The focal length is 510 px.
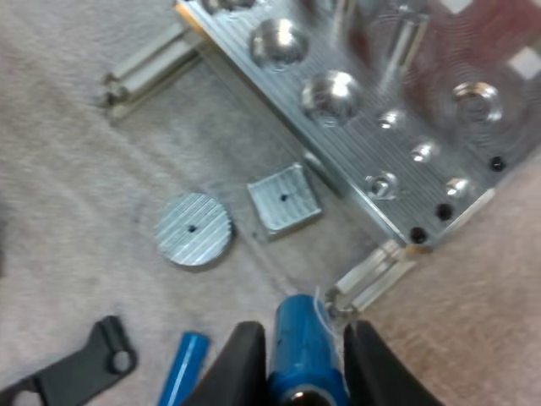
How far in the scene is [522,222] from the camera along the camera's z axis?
36.9 cm

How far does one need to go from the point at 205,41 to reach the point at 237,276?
0.162 metres

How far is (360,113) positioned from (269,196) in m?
0.080

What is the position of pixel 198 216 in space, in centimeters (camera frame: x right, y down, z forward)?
(-5.2, 0.4, 34.2)

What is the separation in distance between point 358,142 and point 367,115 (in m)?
0.019

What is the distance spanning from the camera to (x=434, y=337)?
1.145 feet

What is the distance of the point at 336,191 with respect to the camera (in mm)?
342

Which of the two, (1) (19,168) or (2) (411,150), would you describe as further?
(1) (19,168)

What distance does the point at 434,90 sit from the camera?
13.07 inches

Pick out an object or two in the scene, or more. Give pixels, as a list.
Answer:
- bright blue cylinder [303,350]

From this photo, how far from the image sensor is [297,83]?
0.336m

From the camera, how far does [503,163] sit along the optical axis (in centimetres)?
32.0

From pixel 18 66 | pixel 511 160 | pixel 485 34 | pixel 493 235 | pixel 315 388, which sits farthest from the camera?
pixel 18 66

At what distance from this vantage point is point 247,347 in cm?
9.5

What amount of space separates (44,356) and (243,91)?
22.2 cm

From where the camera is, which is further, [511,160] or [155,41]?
[155,41]

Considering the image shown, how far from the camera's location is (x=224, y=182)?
37.7 centimetres

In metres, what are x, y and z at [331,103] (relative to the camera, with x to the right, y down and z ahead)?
(0.035, -0.070, 0.333)
